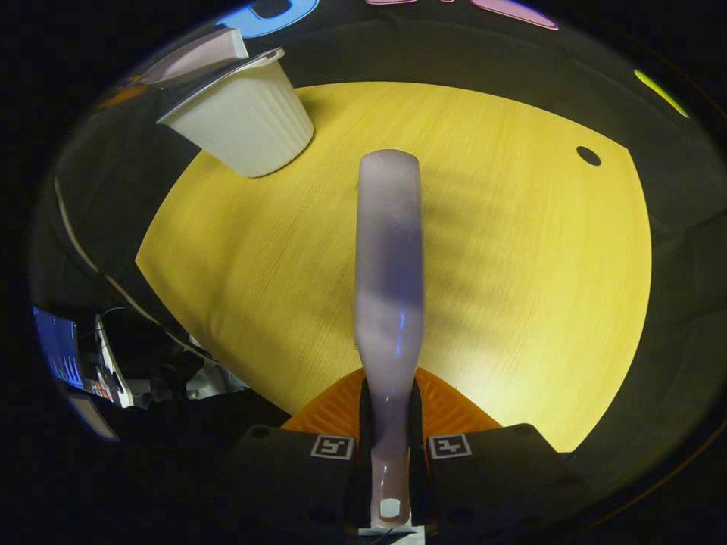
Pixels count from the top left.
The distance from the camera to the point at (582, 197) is 16.6 centimeters.
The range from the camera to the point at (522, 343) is 16.9 centimeters.
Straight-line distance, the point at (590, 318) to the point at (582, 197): 14.6 centimeters.
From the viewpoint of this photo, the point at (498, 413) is 16.4 centimeters away.
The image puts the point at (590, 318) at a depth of 15.1 centimeters.
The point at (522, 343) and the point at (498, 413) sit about 8.2 centimeters from each other.
